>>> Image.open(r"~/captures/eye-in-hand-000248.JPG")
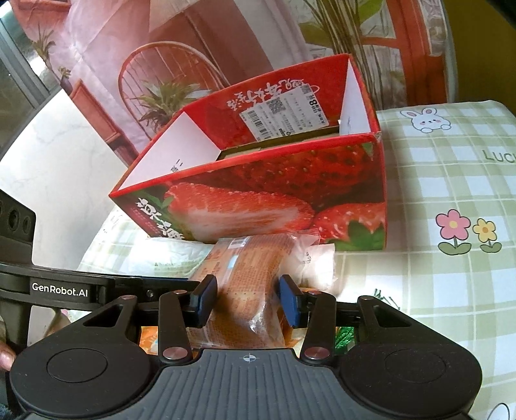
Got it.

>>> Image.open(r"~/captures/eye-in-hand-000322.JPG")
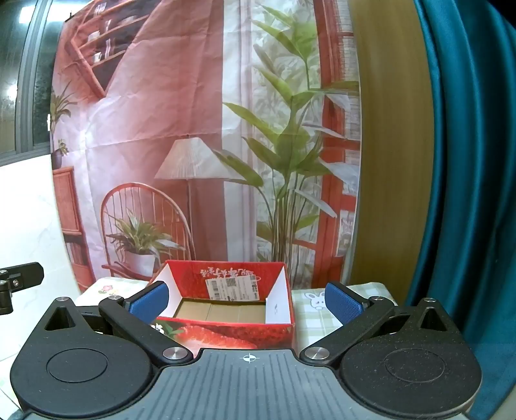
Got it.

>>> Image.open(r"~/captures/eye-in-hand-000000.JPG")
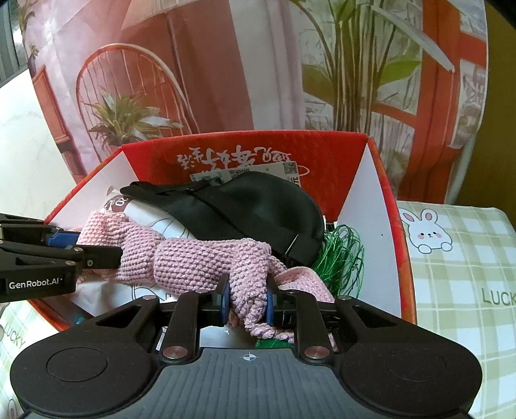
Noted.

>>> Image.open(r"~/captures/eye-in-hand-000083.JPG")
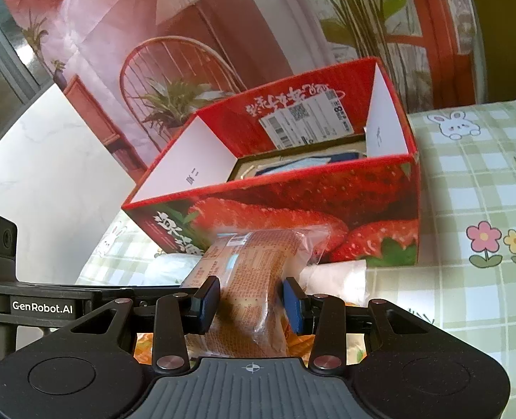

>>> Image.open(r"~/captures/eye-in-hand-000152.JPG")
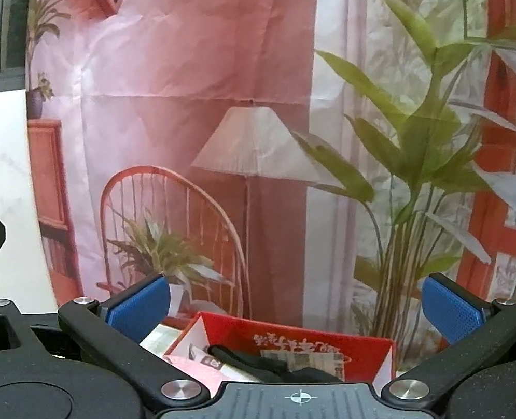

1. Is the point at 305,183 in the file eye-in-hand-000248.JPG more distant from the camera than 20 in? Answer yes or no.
No
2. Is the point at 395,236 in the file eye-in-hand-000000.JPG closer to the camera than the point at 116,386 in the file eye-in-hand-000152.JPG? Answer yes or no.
No
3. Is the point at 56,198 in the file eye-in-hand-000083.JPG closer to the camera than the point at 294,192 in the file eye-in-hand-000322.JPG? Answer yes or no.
No
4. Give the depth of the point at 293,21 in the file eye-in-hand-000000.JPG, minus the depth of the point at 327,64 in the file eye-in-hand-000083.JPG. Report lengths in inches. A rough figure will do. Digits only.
-9
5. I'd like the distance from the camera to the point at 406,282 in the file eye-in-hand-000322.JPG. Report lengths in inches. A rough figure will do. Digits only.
27
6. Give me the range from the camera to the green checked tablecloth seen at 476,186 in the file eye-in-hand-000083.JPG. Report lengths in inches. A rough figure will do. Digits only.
9
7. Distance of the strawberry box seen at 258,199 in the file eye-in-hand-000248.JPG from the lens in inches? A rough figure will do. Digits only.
8
